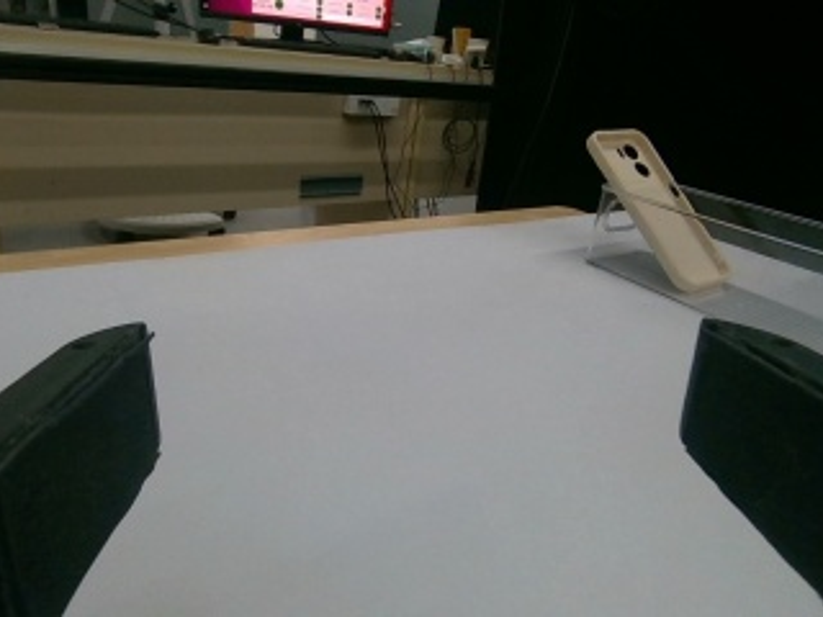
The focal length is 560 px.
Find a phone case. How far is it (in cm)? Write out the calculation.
Location: (639, 176)
Edges: (609, 132), (711, 289)
Span in the image = √((711 − 609)² + (289 − 132)²) = 187 px
Actual span ≈ 17.5 cm
Distance from the camera = focal length × actual span ÷ span in the image = 560 × 17.5 ÷ 187 = 52.4 cm
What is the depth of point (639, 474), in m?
0.26
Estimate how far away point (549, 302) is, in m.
0.43
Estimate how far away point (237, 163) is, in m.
1.51
